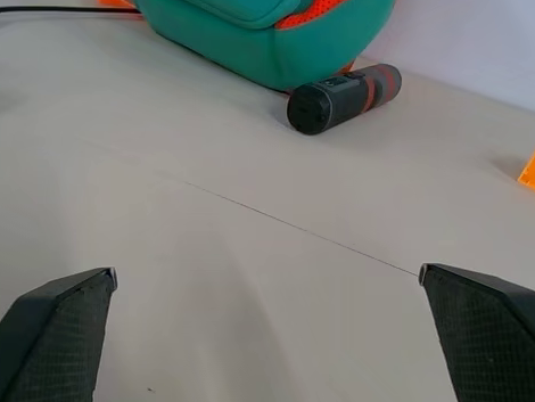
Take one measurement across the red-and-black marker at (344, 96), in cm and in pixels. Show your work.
Real span ≈ 3.6 cm
Endpoints: (337, 76), (351, 117)
Span in the image = √((351 − 337)² + (117 − 76)²) = 43 px
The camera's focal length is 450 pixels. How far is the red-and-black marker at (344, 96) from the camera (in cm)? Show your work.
Depth = focal length × real span ÷ span in the image = 450 × 3.6 ÷ 43 = 37.7 cm
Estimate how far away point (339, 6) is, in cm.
34.8
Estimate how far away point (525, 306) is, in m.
0.072
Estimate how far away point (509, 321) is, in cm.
7.1
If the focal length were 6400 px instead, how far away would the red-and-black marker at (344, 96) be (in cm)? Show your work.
Depth = focal length × real span ÷ span in the image = 6400 × 3.6 ÷ 43 = 535.8 cm
